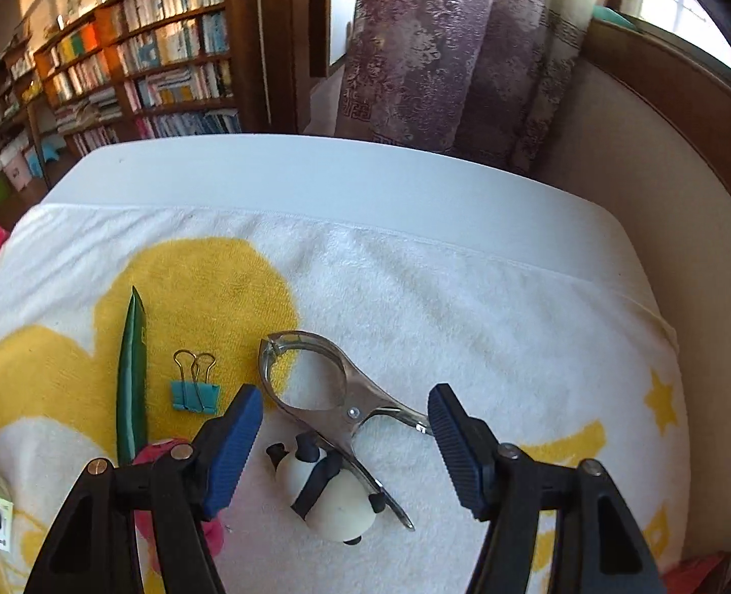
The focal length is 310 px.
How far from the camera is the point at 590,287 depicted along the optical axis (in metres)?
0.211

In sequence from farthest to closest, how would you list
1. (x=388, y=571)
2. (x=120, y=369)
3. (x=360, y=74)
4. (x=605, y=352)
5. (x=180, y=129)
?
1. (x=180, y=129)
2. (x=360, y=74)
3. (x=605, y=352)
4. (x=120, y=369)
5. (x=388, y=571)

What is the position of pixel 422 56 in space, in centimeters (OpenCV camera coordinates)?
(9.5, -37.3, 37.2)

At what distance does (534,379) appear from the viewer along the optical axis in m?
0.164

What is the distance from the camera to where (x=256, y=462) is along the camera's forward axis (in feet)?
0.419

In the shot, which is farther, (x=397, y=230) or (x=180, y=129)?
(x=180, y=129)

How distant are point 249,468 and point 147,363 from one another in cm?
8.9

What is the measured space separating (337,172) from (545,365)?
22.9 cm

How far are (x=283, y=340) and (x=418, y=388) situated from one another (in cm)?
7.6

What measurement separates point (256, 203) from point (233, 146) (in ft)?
0.403

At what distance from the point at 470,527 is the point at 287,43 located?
1.620 metres

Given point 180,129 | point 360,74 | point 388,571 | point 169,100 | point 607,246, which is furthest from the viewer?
point 180,129

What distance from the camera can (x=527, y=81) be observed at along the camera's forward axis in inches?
17.35

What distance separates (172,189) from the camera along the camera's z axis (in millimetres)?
242

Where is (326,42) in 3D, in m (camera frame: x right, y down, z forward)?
(-0.251, -1.968, 1.798)

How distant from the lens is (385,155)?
29.4 centimetres

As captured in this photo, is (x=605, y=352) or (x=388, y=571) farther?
(x=605, y=352)

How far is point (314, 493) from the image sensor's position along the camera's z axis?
0.335ft

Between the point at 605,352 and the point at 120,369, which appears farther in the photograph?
the point at 605,352

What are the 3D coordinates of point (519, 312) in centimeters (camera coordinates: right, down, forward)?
(10.3, 0.9, 19.0)

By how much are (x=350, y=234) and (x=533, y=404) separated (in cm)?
16.3

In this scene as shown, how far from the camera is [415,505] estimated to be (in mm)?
122

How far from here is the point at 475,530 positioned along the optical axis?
0.115 metres
